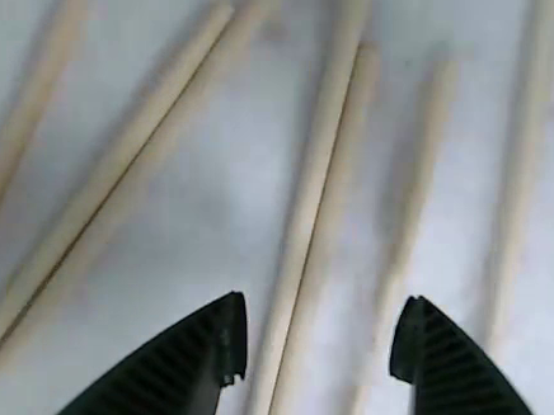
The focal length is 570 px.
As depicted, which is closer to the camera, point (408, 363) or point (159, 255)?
point (408, 363)

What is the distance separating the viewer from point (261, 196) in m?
0.131

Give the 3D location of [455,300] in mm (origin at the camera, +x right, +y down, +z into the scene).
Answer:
(44, 23, 140)

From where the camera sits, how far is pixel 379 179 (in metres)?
0.130

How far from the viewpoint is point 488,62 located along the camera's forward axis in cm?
12.3

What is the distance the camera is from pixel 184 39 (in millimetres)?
122

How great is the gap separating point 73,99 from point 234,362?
0.220ft

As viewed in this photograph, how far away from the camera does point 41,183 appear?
13.2cm

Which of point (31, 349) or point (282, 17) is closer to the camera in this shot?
point (282, 17)

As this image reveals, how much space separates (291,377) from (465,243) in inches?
2.18

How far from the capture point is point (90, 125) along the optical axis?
0.128 meters

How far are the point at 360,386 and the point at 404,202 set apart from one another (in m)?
0.051

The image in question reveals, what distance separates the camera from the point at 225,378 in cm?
12.3

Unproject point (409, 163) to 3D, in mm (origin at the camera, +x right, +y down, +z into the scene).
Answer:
(30, -10, 129)

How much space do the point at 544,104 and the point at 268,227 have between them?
66 millimetres

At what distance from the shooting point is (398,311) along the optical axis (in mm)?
141

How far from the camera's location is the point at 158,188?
13.1 centimetres

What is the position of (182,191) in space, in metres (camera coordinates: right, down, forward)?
(-0.022, -0.004, 0.131)

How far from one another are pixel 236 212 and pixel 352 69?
0.041m
